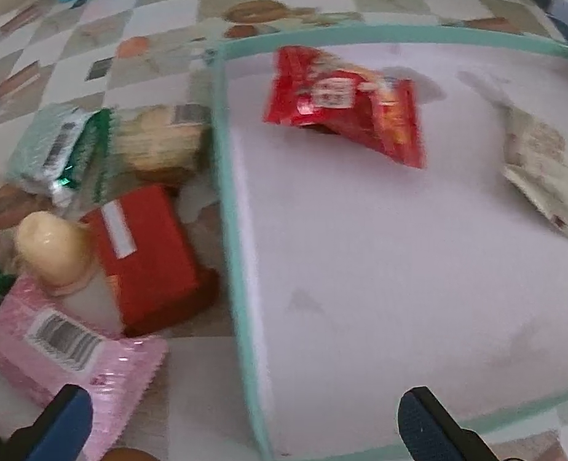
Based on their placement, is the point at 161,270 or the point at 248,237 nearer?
the point at 161,270

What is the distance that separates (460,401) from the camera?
0.150 meters

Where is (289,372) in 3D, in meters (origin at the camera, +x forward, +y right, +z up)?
(0.160, 0.003, -0.063)

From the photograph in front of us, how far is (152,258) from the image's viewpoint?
0.162 metres

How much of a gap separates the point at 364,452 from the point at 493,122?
0.211 metres

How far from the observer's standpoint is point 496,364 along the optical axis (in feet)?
0.509

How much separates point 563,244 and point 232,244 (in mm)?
188

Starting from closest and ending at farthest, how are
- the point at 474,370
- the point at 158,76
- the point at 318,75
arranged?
1. the point at 474,370
2. the point at 318,75
3. the point at 158,76

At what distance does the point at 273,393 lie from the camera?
0.156 meters

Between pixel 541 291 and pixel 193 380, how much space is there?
18.6cm

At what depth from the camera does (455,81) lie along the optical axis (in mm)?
233

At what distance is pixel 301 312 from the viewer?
0.563ft

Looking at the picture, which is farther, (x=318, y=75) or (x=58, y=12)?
(x=58, y=12)

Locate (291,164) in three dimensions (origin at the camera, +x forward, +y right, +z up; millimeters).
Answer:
(206, 4, 36)

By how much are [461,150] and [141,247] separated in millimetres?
186

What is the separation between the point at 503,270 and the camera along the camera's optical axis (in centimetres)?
17.4

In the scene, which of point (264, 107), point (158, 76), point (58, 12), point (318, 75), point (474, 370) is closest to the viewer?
point (474, 370)

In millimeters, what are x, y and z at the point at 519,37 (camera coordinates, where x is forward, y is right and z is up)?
(221, 181, 152)

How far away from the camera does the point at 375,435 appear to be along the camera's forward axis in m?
0.147

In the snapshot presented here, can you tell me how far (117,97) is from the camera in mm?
247

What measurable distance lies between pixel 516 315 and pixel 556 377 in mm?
42

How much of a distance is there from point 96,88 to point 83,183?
0.093 meters

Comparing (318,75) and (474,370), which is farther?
(318,75)
